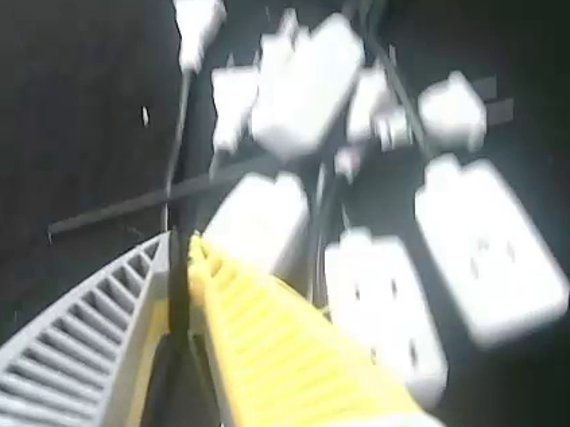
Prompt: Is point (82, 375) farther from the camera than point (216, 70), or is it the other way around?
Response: Point (216, 70).

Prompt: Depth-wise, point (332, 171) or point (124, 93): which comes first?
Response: Point (332, 171).

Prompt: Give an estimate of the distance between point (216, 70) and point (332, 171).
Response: 9.6 cm.

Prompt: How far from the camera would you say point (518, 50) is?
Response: 26.7 cm.

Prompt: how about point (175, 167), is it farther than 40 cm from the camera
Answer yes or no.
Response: No.

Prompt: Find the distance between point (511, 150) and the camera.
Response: 24.4 cm.

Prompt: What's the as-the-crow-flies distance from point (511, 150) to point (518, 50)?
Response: 5.3 cm.

